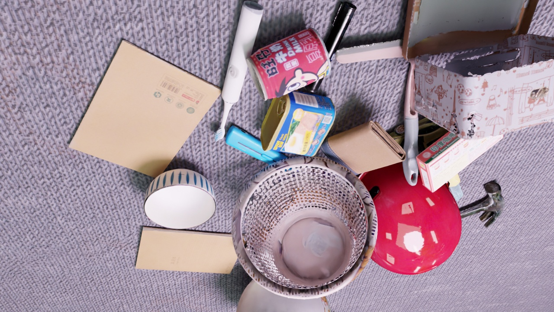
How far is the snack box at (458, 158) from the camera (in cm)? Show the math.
Opposite edges: (429, 190), (501, 134)
True span ≈ 14.7 cm
Span in the image = √((501 - 429)² + (190 - 134)²) = 91 px
Focal length ≈ 400 px
Distance from the camera = focal length × true span / span in the image = 400 × 14.7 / 91 = 64.6 cm
